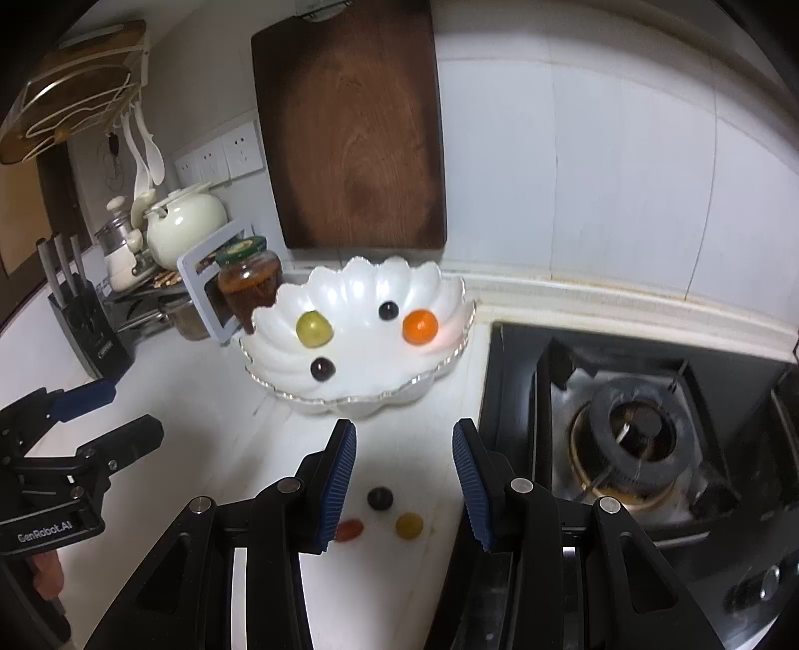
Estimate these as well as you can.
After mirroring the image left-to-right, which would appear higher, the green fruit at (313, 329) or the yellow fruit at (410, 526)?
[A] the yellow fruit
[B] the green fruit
[B] the green fruit
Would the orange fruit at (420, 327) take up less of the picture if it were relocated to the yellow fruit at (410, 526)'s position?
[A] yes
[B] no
[B] no
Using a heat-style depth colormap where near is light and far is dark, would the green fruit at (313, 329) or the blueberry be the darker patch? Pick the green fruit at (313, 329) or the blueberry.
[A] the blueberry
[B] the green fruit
[B] the green fruit
